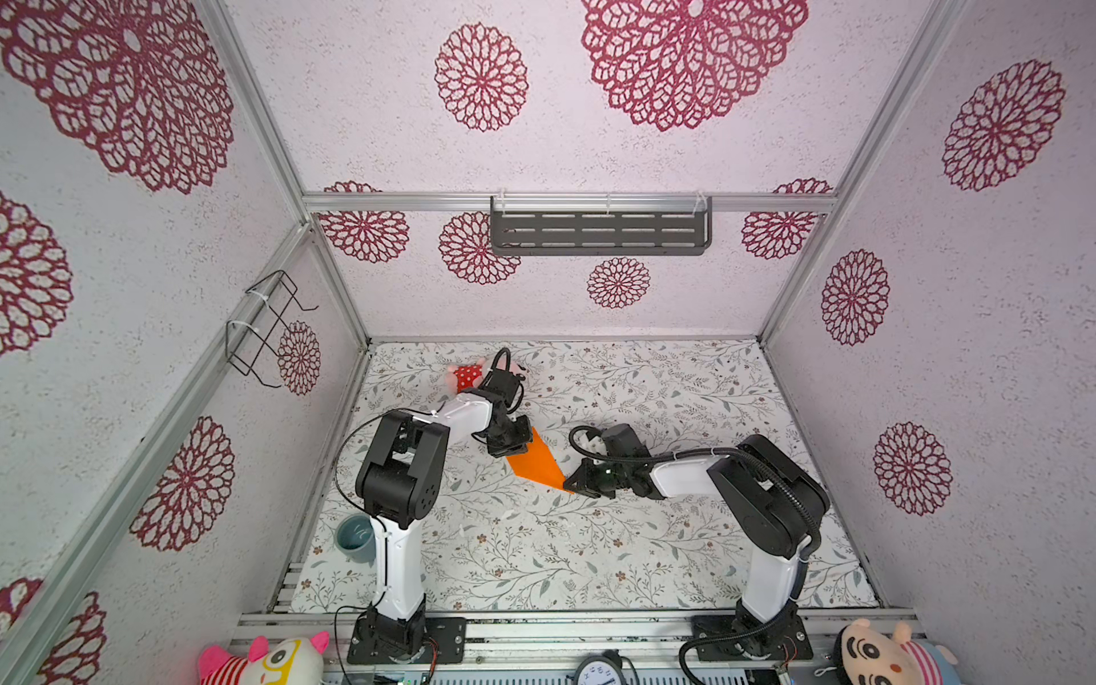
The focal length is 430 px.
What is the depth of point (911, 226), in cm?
78.9
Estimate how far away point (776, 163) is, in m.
0.905
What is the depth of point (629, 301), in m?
1.198
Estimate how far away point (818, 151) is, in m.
0.887
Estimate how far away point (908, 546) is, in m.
0.798
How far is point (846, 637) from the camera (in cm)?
70.1
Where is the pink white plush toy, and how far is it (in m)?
(290, 660), 0.674 m
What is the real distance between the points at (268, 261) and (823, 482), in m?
1.322
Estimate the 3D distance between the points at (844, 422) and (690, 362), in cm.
38.3
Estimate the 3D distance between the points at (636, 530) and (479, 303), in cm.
71.5
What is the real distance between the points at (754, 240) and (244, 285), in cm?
112.0
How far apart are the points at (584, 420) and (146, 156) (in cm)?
91.0
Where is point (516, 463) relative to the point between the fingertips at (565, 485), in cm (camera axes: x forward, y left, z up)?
3.6, 11.2, 4.2
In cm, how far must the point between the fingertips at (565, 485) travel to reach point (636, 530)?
17.6
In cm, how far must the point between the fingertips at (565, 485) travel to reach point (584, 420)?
18.7
